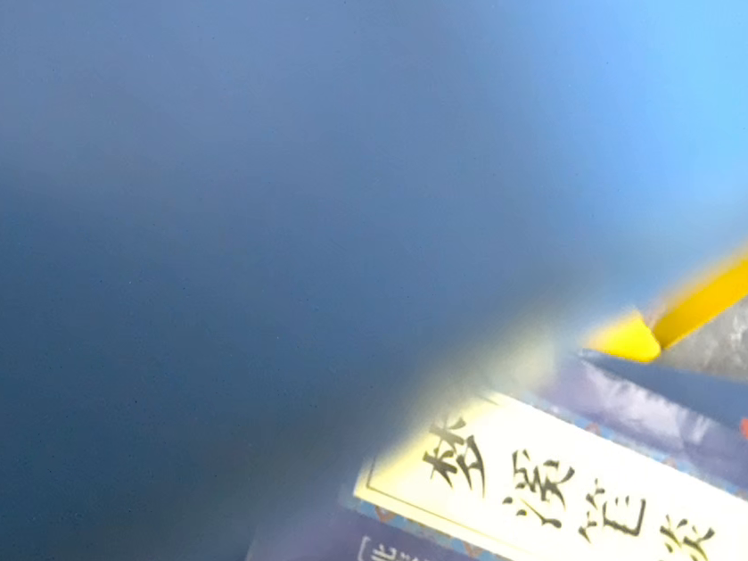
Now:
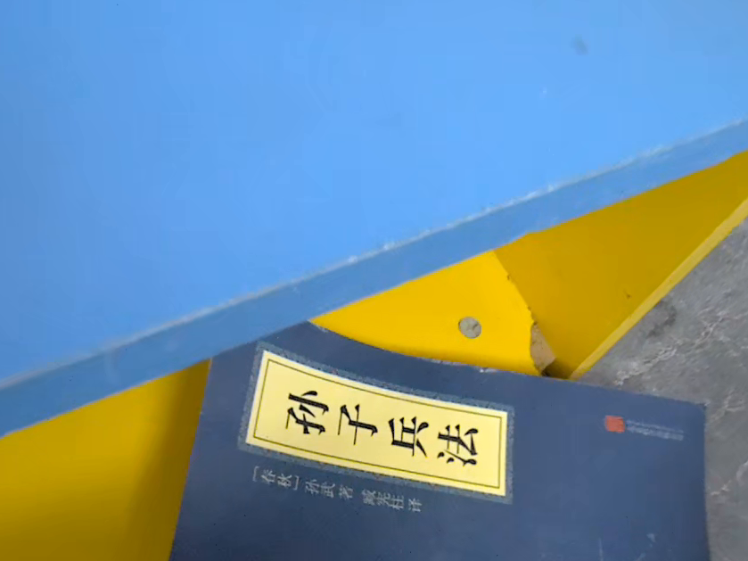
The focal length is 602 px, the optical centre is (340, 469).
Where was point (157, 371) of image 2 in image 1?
moved
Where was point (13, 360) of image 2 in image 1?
moved
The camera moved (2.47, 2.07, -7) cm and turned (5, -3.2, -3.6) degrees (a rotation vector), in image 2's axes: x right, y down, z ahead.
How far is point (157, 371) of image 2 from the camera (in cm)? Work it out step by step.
In image 1: it moved, so can't triangulate
Estimated depth ≈ 9.0 cm
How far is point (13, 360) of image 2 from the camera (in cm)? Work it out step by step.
In image 1: it moved, so can't triangulate
Estimated depth ≈ 7.8 cm
